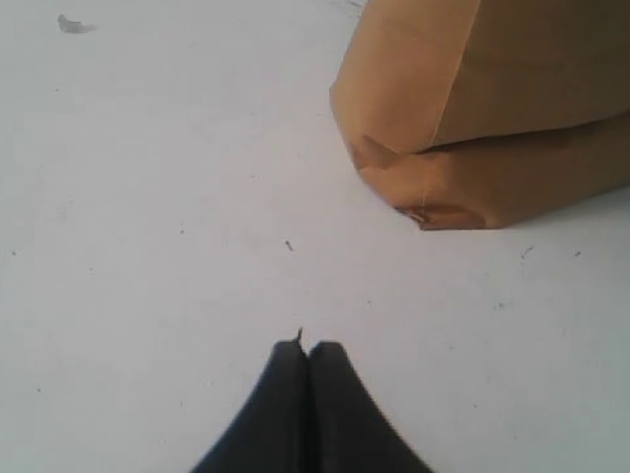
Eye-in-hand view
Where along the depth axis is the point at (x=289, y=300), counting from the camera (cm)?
Roughly 30.2 centimetres
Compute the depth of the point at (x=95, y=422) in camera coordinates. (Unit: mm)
Roughly 253 millimetres
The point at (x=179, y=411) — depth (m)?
Roughly 0.257 metres
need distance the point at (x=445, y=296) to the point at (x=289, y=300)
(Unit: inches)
Roughly 3.0 inches
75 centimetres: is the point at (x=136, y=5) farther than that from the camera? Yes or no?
No
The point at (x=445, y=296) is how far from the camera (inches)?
Roughly 12.2 inches
